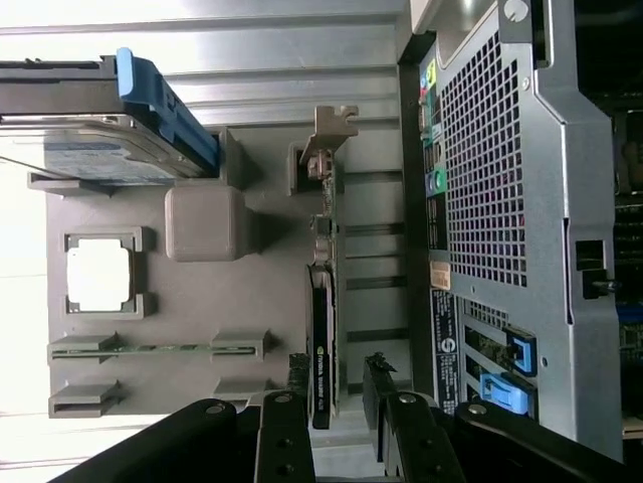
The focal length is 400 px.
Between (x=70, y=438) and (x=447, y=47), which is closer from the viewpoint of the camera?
(x=447, y=47)

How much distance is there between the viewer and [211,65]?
295 mm

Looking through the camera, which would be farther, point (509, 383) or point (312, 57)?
point (312, 57)

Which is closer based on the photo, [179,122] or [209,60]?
[179,122]

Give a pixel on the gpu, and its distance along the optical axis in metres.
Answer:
[322, 333], 0.217 metres

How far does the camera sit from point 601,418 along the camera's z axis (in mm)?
132

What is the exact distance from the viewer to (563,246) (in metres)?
0.133

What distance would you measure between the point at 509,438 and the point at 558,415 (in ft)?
0.230

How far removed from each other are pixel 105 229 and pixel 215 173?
9.5 centimetres

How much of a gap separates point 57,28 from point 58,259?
0.566ft

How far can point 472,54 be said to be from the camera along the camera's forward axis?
196 mm

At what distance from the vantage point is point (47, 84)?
13.9cm

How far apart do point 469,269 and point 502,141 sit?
7.1cm

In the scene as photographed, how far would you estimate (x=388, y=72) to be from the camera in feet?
0.978

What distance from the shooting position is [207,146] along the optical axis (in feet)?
0.767

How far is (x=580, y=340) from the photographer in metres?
0.131

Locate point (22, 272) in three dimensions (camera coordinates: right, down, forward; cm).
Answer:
(-22.3, 1.9, 29.3)

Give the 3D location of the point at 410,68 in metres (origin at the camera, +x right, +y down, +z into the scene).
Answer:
(0.064, -0.126, 0.280)
